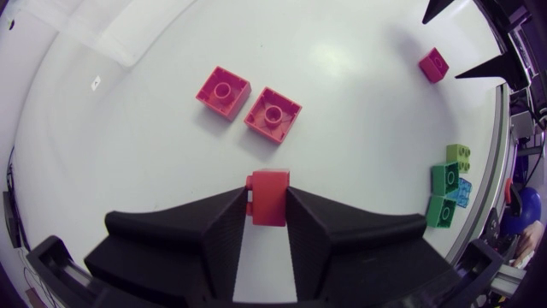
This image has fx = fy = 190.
Prompt: Is the surface at (401, 198) or the red brick located at (269, 197) the nearer one?
A) the red brick located at (269, 197)
B) the surface at (401, 198)
Response: A

Prompt: Give me the range from the camera to the surface at (193, 137).
A) 2.9 inches
B) 1.9 inches
C) 4.3 inches
D) 6.4 inches
Response: D

Prompt: The surface at (112, 158) — depth?
A) 10.1 inches
B) 6.4 inches
Response: B

Prompt: Tell me the distance from the viewpoint to the surface at (218, 166).
A) 6.2 inches
B) 13.3 inches
Response: A

Prompt: Guess how far the surface at (134, 26) is from the lens.
A) 15.8 inches
B) 34.3 inches
C) 74.7 inches
D) 7.2 inches
Response: D

Prompt: At what distance from the camera does the surface at (334, 42) appear?
A) 4.1 inches
B) 2.6 inches
C) 6.7 inches
D) 1.6 inches
Response: C

Prompt: How much distance lies between the surface at (334, 42) and the red brick located at (269, 197), point to point?
A) 1.4 inches
B) 0.6 inches
C) 6.4 inches
D) 2.9 inches
Response: C

Prompt: Give the depth of the surface at (120, 47) relative to the camera.
A) 13.7 inches
B) 7.1 inches
Response: B

